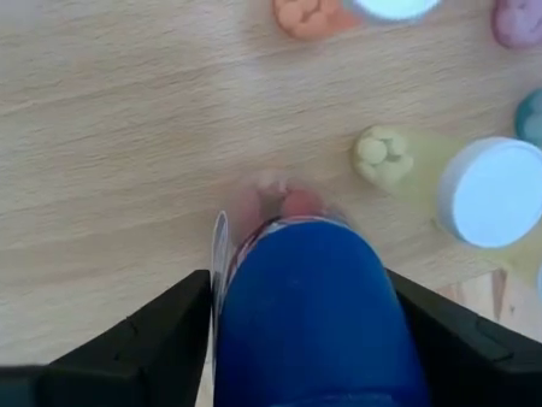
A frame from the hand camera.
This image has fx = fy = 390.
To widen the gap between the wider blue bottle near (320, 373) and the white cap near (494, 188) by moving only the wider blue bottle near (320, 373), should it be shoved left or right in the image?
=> Left.
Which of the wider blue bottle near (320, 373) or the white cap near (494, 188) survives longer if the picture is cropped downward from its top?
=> The wider blue bottle.
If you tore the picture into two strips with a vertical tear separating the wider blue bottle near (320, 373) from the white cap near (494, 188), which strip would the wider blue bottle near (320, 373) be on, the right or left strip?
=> Left.
